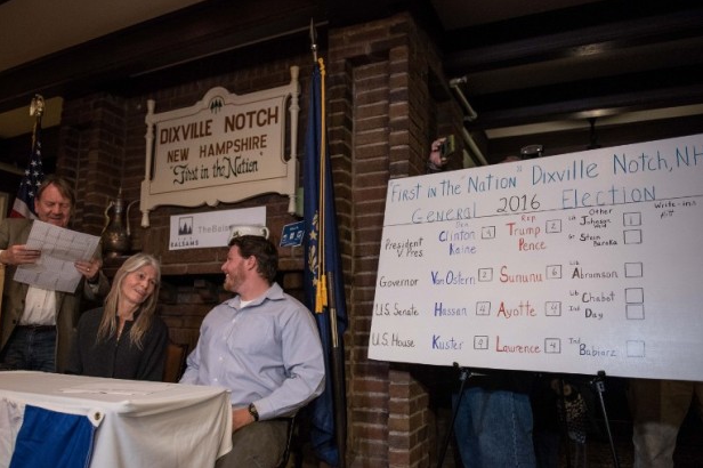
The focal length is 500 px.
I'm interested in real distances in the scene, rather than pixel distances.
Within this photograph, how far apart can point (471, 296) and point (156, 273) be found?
4.54ft

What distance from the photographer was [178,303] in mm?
3210

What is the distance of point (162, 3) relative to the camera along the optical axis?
9.58 feet

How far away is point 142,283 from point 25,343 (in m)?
0.78

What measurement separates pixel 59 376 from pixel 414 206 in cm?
159

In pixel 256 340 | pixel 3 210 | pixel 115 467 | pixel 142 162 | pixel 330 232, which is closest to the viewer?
pixel 115 467

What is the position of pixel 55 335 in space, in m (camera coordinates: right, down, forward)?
(-1.46, 0.50, 2.47)

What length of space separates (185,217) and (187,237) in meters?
0.14

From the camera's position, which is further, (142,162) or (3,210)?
(3,210)

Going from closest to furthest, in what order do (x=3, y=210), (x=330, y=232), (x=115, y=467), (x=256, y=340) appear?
(x=115, y=467)
(x=256, y=340)
(x=330, y=232)
(x=3, y=210)

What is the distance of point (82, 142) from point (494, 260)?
10.0ft

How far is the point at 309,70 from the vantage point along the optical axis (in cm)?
293

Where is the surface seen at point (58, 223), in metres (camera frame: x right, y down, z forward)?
(-1.48, -0.05, 2.54)

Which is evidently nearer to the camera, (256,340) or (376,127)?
(256,340)

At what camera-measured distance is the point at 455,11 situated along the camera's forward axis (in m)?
2.89

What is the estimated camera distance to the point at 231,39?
2901 mm

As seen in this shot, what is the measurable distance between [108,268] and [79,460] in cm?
230

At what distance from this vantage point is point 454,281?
2180 mm

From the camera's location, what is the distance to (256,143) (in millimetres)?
2966

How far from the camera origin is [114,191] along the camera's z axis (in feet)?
11.2

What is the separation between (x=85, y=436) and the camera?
1.15 metres

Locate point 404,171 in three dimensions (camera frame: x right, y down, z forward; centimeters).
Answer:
(27, -31, 251)

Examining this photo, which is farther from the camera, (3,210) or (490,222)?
(3,210)
